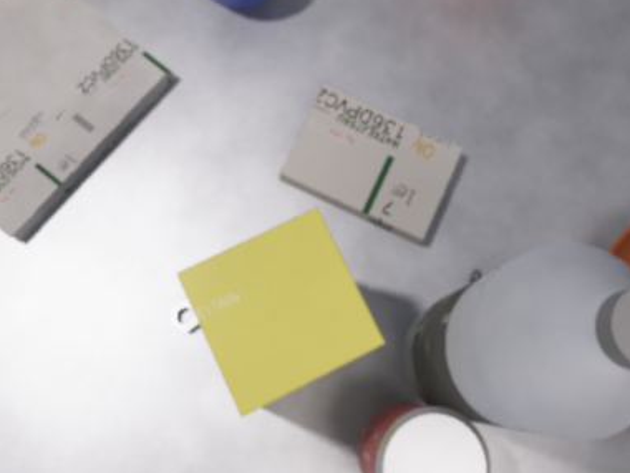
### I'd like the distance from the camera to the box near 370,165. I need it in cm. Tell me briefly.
The distance between the lens and the box near 370,165 is 58.8 cm.

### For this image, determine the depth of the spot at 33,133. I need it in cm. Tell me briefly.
The spot at 33,133 sits 58.3 cm from the camera.

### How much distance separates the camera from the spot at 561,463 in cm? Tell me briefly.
Looking through the camera, the spot at 561,463 is about 57.8 cm away.

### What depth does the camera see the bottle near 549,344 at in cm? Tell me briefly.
Relative to the camera, the bottle near 549,344 sits at a depth of 32.2 cm.

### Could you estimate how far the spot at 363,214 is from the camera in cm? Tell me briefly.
The spot at 363,214 appears at a camera distance of 58.8 cm.

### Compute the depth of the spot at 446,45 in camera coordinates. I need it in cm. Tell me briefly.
From where the picture was taken, the spot at 446,45 is about 63.2 cm away.

